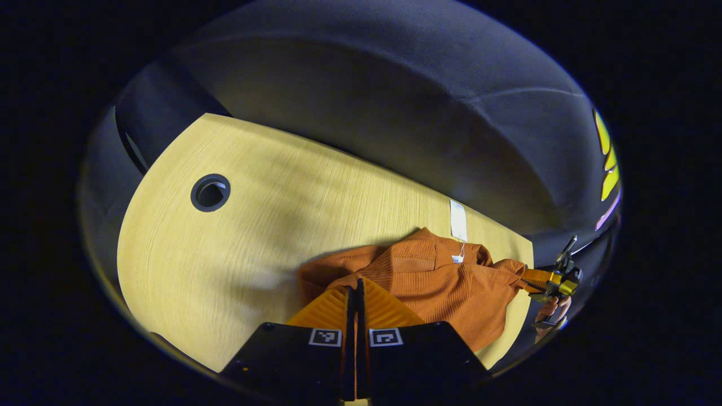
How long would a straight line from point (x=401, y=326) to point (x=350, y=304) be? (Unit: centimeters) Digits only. 3.7
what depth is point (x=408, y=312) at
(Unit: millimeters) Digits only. 85
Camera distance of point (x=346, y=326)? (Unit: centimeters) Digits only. 7.4
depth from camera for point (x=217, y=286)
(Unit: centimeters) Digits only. 14.2
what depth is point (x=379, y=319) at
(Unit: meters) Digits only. 0.080
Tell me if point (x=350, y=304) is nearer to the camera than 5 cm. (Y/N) N.
